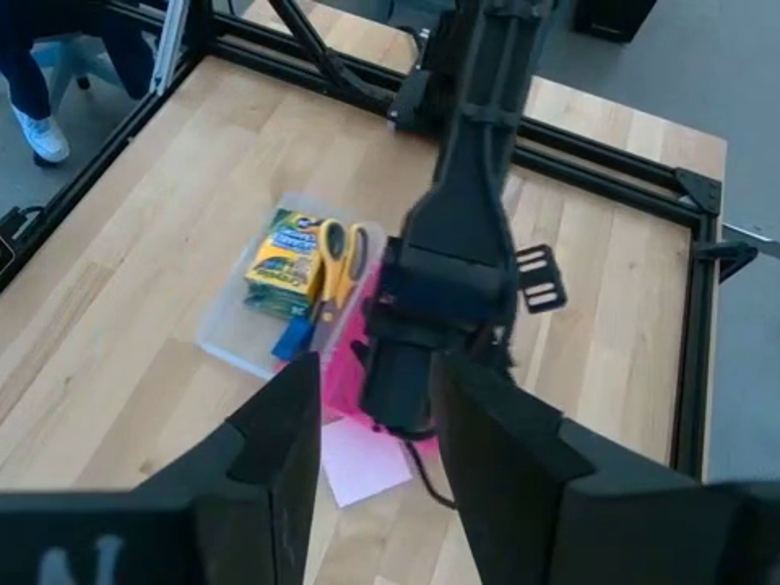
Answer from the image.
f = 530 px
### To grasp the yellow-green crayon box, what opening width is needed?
I'd put it at 6.9 cm.

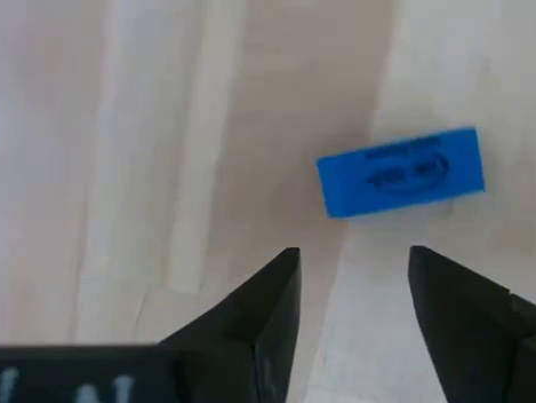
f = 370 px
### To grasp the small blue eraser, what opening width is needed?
I'd put it at 2.0 cm.

